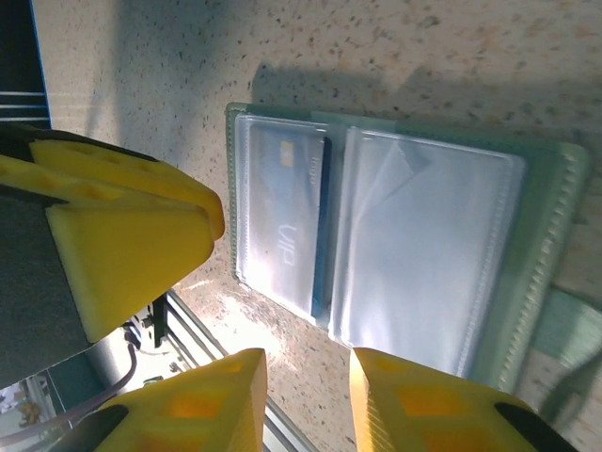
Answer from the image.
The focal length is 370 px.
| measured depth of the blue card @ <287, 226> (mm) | 176 |
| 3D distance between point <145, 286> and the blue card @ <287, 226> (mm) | 89 |
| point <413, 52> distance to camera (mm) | 123 |
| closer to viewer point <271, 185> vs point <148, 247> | point <148, 247> |
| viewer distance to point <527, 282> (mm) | 107 |
